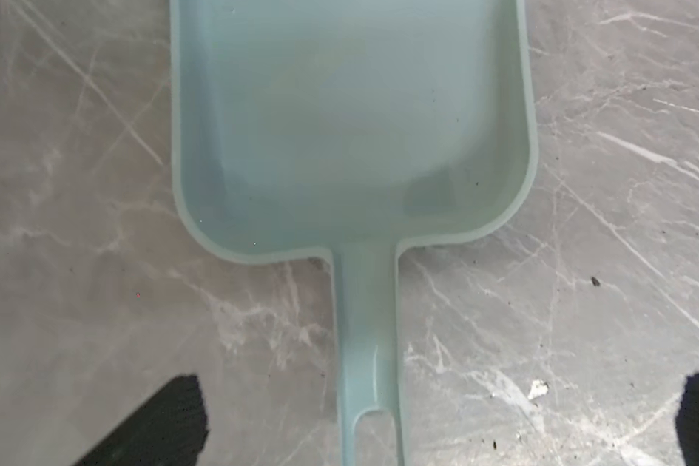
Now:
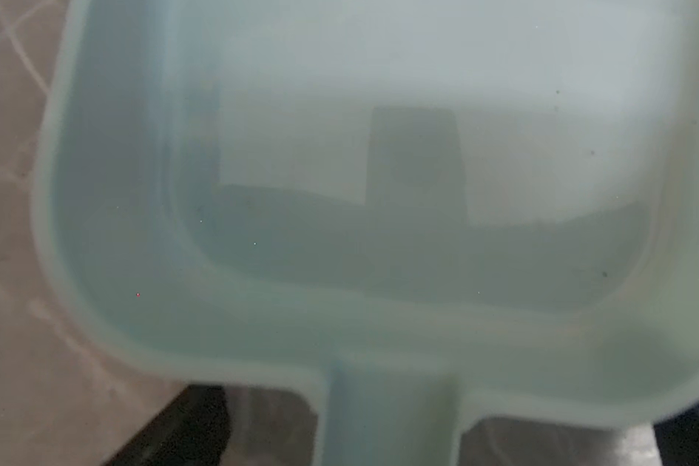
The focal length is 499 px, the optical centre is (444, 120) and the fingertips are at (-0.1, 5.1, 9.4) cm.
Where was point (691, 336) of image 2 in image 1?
[507, 191]
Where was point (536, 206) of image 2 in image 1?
[431, 155]
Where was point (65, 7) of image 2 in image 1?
[168, 105]
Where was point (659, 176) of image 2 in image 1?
[496, 123]
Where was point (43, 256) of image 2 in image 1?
[187, 226]
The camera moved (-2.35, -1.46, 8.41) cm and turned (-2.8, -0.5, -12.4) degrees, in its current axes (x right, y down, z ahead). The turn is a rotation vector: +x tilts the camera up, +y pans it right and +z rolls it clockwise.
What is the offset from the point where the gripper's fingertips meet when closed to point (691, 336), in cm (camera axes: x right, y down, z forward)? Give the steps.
Match in image 1: (507, 191)
Lens distortion: small
Without the rotation = (507, 191) rotated by (2.8, 0.5, 12.4) degrees = (497, 179)
Disparity in x = 497 − 691 = -194 px
Pixels from centre = 497 − 444 = 53 px
Depth = (focal length × move right − pixels from centre × move ahead) ÷ disparity = (499 × (-2.35) − 53 × 8.41) ÷ (-194) = (-1172.65 − 445.73) ÷ (-194) = -1618.38 ÷ (-194) = 8.3 cm
Right of the camera ≈ 4.2 cm
Down from the camera ≈ 3.4 cm
From the fingertips = (right, down, depth) − fingertips = (4.2, 3.4, 8.3) − (-0.1, 5.1, 9.4) = (4.3, -1.7, -1.1) cm
If I closed now, would that point be between the fingertips? no
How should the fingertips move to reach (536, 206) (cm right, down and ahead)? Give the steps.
Match in image 1: (431, 155)
Lens distortion: small
Without the rotation = (431, 155) rotated by (2.8, 0.5, 12.4) degrees = (431, 128)
Disparity in x = 431 − 536 = -105 px
Pixels from centre = 431 − 444 = -13 px
Depth = (focal length × move right − pixels from centre × move ahead) ÷ disparity = (499 × (-2.35) − (-13) × 8.41) ÷ (-105) = (-1172.65 − (-109.33)) ÷ (-105) = -1063.32 ÷ (-105) = 10.1 cm
Right of the camera = (x − centre x) × depth ÷ focal length = (536 − 444) × 10.1 ÷ 499 = 1.9 cm
Down from the camera = (y − centre y) × depth ÷ focal length = (206 − 120) × 10.1 ÷ 499 = 1.7 cm
From the fingertips = (right, down, depth) − fingertips = (1.9, 1.7, 10.1) − (-0.1, 5.1, 9.4) = (2.0, -3.4, 0.7) cm
If I closed now, would that point be between the fingertips? no
